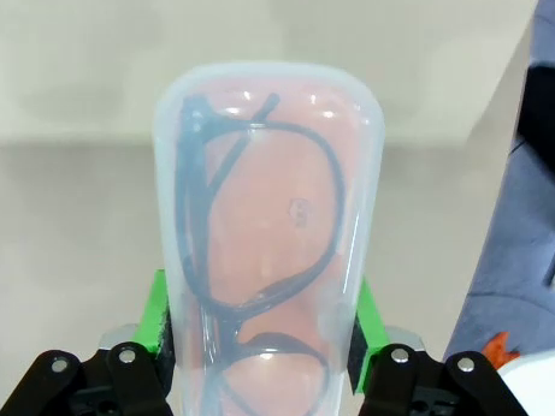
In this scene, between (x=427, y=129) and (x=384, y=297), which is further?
(x=384, y=297)

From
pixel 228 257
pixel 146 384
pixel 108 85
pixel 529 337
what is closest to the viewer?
pixel 146 384

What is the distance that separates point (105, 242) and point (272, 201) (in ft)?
0.90

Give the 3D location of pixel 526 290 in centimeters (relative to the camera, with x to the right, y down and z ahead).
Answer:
(105.9, 36.1, 162.8)

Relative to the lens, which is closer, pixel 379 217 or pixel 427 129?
pixel 427 129

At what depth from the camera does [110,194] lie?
325 mm

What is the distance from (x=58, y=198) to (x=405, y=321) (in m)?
0.34

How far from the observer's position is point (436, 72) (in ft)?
0.83

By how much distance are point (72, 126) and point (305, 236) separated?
21.5 cm

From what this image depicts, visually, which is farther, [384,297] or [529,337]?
[529,337]

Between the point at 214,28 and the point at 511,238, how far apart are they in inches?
62.23

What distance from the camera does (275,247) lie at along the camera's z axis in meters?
0.11

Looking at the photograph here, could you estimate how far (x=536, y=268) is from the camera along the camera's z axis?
157.7 cm

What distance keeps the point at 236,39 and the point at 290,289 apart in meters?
0.16

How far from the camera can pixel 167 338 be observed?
0.386 ft

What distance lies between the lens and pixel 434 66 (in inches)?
9.80

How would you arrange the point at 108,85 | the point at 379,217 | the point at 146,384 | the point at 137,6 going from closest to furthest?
the point at 146,384, the point at 137,6, the point at 108,85, the point at 379,217

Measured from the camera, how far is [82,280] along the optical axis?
360 millimetres

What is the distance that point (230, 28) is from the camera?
21.6cm

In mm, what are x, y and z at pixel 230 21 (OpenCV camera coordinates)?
(-24, -98, 213)

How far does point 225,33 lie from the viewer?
219mm

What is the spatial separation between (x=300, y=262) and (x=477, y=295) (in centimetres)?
170.9

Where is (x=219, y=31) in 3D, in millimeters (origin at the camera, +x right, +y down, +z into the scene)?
(-31, -94, 218)
